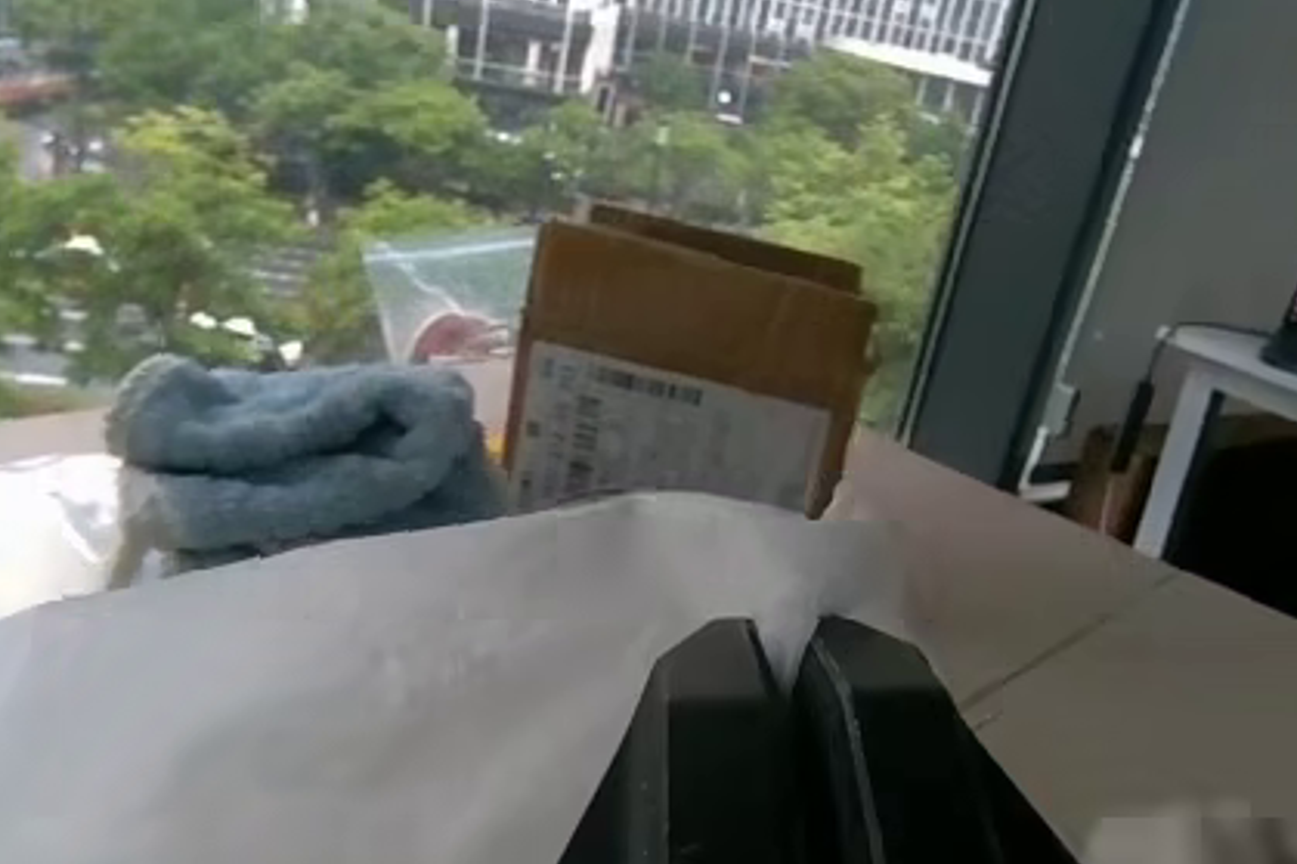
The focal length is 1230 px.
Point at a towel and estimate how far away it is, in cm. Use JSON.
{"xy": [246, 462], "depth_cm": 39.0}
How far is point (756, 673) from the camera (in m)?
0.085
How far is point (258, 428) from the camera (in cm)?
38.8
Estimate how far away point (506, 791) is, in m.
0.101
